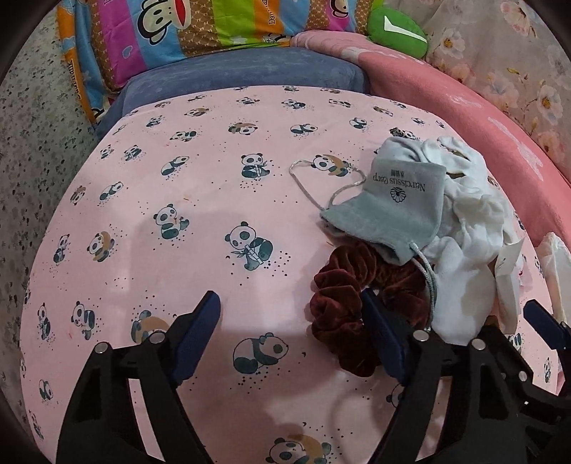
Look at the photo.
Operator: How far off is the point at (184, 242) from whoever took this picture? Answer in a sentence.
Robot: The estimated depth of the point at (184, 242) from the camera is 145 millimeters.
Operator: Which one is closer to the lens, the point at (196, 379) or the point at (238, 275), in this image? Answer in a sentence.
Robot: Looking at the point at (196, 379) and the point at (238, 275), what sits nearer the lens is the point at (196, 379).
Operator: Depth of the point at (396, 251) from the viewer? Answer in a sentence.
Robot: Seen from the camera, the point at (396, 251) lies at a depth of 108 millimeters.
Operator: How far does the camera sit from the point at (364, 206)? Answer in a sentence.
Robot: The point at (364, 206) lies at roughly 156 millimeters from the camera.
